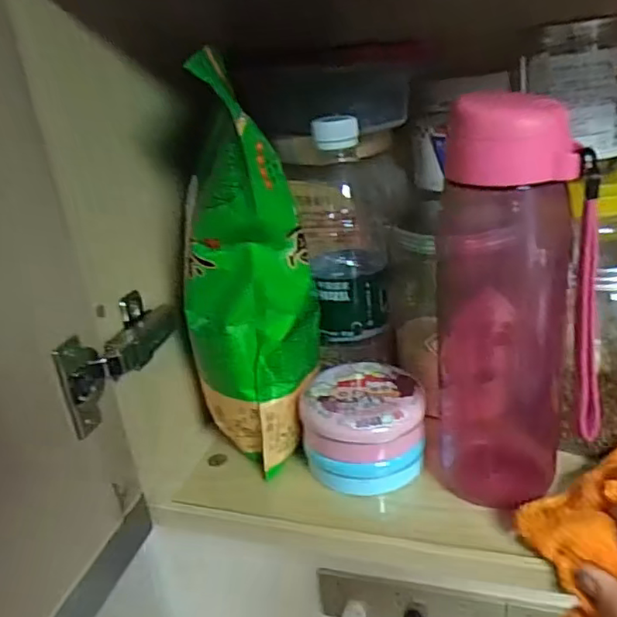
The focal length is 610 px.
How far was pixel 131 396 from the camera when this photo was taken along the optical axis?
0.405 meters

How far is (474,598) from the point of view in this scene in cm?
76.5

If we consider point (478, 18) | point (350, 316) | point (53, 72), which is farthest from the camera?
point (478, 18)

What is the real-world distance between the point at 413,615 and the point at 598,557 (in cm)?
61.3

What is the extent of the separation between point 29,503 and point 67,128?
0.202 meters

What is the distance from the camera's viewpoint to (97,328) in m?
0.364

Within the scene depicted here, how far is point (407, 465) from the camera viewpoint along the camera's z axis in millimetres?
410

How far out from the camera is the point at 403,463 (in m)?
0.411

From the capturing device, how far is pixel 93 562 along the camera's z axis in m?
0.356

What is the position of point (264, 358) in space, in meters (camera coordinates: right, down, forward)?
(-0.029, 0.033, 0.402)

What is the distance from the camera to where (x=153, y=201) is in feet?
1.375

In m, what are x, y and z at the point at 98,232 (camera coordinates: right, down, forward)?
(-0.125, -0.045, 0.365)

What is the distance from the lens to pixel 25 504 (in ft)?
1.029

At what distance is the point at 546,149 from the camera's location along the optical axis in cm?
29.3

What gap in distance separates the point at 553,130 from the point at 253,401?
0.792 ft

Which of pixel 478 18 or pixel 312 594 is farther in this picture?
pixel 312 594

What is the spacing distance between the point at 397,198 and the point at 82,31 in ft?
0.889

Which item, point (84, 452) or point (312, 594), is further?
point (312, 594)

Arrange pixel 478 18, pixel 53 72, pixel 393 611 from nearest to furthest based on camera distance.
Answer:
pixel 53 72 → pixel 478 18 → pixel 393 611

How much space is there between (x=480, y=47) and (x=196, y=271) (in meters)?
0.330

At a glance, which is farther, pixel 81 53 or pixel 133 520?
pixel 133 520

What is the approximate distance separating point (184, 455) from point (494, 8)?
44.4 centimetres

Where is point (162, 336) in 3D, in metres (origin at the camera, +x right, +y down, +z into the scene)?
(-0.094, 0.018, 0.393)
